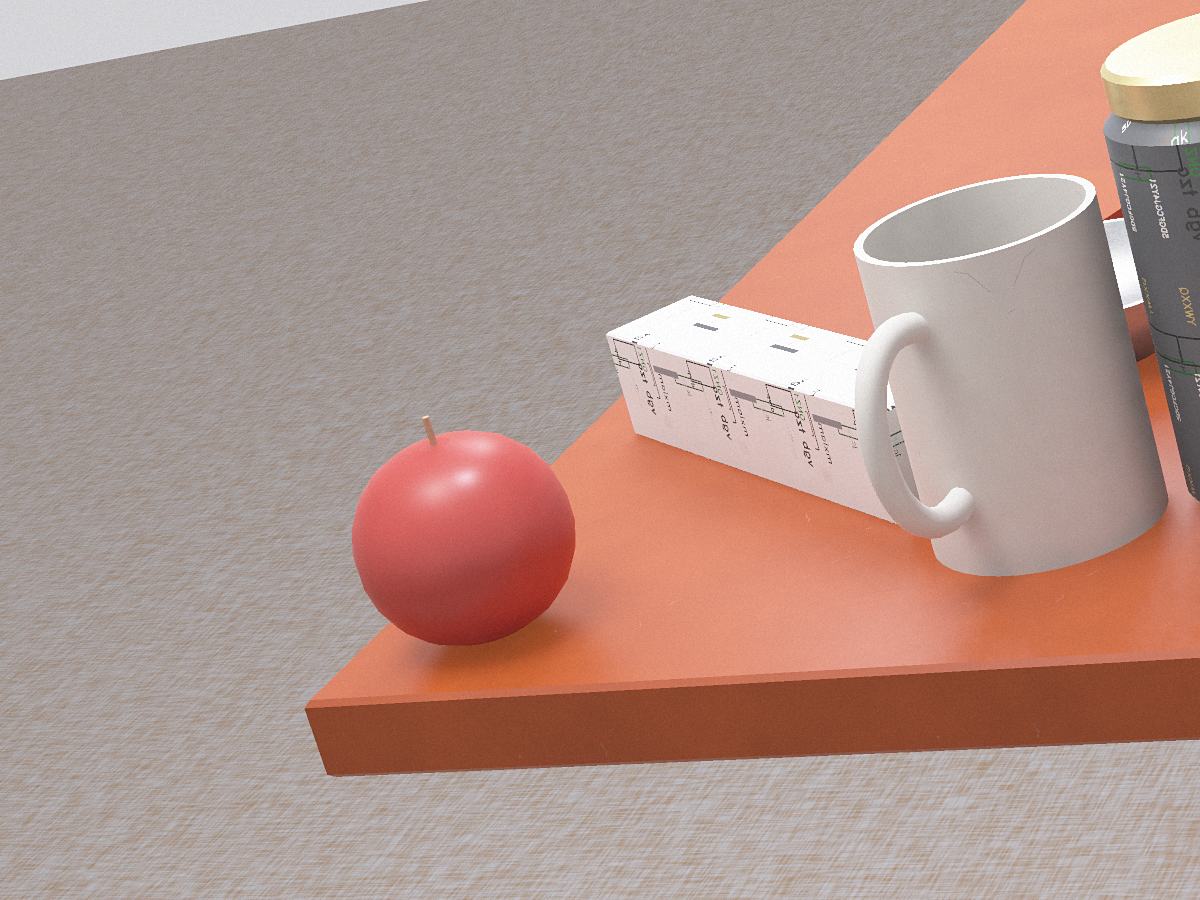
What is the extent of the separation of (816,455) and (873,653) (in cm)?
13.8

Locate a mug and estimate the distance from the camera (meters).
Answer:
(1005, 378), 0.973 meters

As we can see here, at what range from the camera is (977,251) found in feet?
3.403

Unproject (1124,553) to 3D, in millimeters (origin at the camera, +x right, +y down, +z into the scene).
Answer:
(166, 33, 991)

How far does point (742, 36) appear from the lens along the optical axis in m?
5.342

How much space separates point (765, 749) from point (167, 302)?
3839 millimetres

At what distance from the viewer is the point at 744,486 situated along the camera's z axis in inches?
44.92

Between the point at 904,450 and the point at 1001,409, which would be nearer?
the point at 1001,409

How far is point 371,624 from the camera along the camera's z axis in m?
3.263

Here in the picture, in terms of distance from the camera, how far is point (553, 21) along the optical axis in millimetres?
5911

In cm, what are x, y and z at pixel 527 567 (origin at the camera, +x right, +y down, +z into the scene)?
(-2.4, 3.9, 103.9)

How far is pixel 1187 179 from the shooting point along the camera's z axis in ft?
3.079

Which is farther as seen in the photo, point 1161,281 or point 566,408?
point 566,408

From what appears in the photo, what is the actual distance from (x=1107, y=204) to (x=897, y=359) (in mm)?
356

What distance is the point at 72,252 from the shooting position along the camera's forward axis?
524.2 centimetres

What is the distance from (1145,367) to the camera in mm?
1139

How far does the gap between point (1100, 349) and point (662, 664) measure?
0.565 ft

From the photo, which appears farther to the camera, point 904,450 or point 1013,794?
point 1013,794
